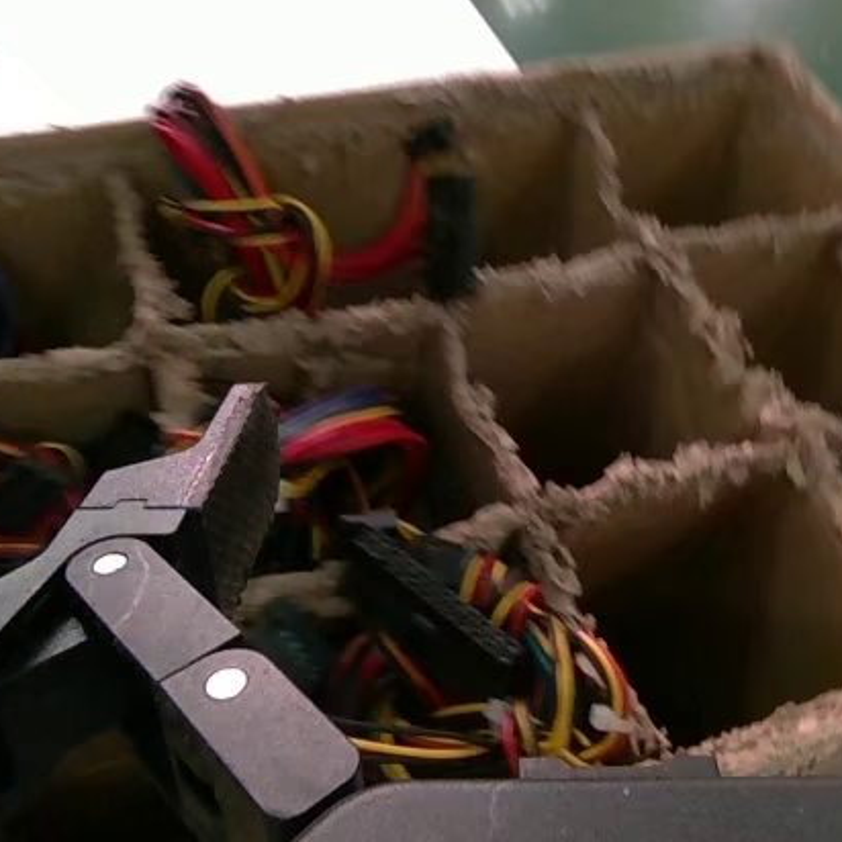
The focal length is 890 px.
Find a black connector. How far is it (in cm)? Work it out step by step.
Location: (464, 652)
Endpoints: (350, 555), (509, 690)
Apparent size = √((509 - 350)² + (690 - 555)²) = 209 px
Physical size ≈ 5.4 cm
Distance = focal length · physical size / apparent size = 890 · 5.4 / 209 = 23.0 cm
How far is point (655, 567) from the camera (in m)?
0.306
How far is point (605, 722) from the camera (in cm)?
20.5
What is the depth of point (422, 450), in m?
0.283
